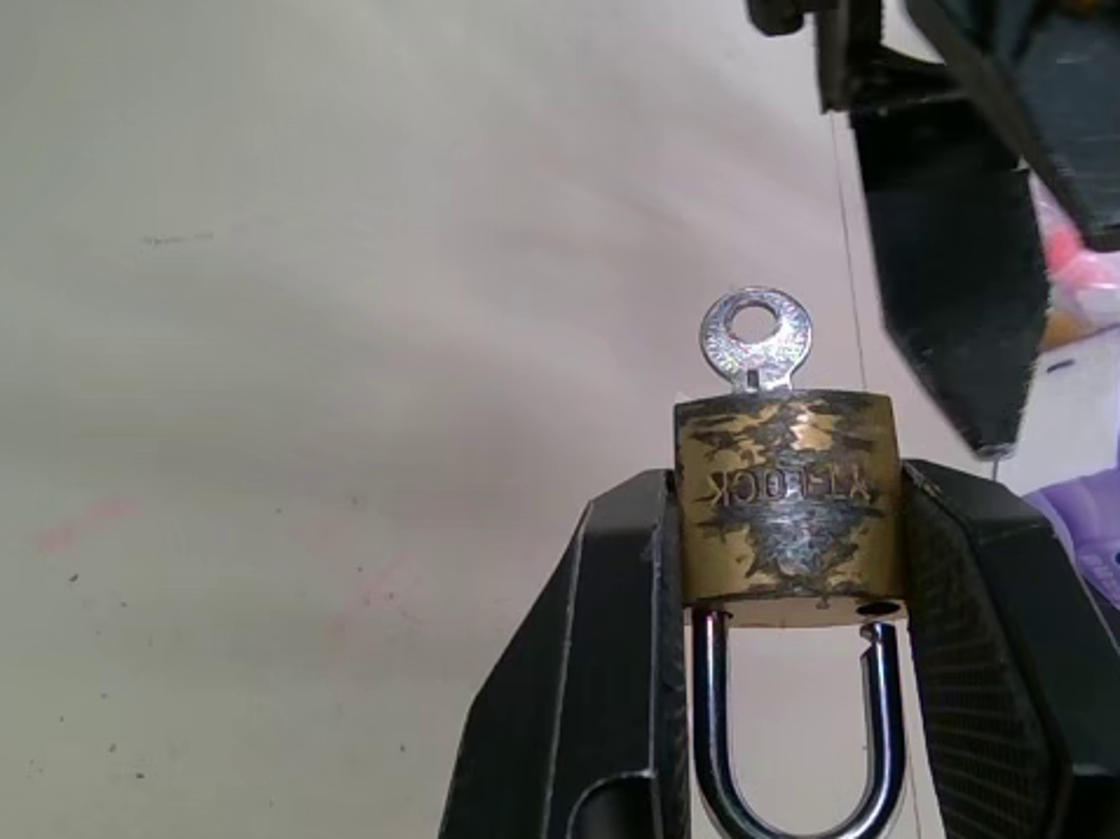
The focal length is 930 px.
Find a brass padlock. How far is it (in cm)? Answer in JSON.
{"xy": [788, 474], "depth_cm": 9.4}
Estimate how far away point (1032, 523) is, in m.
0.080
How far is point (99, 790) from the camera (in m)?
0.153
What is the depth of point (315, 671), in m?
0.185
